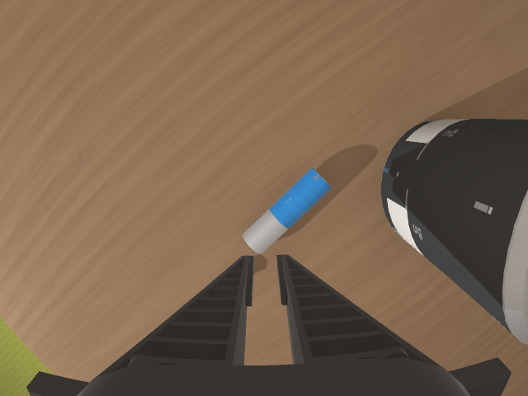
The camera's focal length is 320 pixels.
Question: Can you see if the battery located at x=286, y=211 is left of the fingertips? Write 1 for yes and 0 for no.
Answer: 0

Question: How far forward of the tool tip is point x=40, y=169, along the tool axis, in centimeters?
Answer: around 4.6 cm

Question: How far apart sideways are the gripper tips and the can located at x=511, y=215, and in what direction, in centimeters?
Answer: right: 6.2 cm

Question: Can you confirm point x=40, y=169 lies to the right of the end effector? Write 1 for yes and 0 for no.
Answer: 0

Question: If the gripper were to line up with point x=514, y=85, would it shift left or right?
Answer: right

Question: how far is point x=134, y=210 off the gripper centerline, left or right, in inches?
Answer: left: 2.9 in

